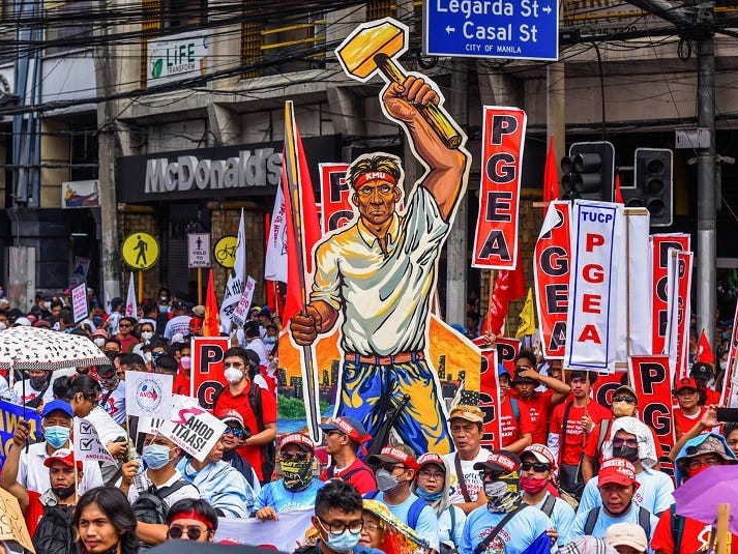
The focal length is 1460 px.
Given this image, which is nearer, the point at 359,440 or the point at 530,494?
the point at 530,494

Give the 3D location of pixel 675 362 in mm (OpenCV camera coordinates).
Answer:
(2479, 695, 11880)

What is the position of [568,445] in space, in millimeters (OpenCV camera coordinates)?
(1394, 1178, 10238)

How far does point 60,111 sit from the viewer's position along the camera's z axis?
2994 centimetres

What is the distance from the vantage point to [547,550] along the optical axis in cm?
675

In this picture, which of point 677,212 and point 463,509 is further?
point 677,212

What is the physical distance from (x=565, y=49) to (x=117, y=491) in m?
13.9

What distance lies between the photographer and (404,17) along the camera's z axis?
21581mm

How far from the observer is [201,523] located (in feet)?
19.9

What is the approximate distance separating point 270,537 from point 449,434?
234 cm

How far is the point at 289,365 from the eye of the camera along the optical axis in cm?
994

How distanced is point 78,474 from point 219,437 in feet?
2.60

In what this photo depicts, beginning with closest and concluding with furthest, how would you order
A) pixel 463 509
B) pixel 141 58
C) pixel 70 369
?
pixel 463 509 → pixel 70 369 → pixel 141 58

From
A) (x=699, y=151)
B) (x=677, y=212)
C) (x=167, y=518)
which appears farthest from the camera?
(x=677, y=212)

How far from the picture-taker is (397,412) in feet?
31.6

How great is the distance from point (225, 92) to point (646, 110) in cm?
759

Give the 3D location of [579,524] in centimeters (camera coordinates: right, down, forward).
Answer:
(102, 120, 714)

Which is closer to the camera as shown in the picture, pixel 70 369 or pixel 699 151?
pixel 70 369

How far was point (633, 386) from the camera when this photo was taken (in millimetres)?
10619

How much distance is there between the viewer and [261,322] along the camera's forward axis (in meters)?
18.0

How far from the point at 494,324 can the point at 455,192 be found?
311cm

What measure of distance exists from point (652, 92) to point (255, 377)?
969cm

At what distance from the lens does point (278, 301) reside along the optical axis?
16691mm
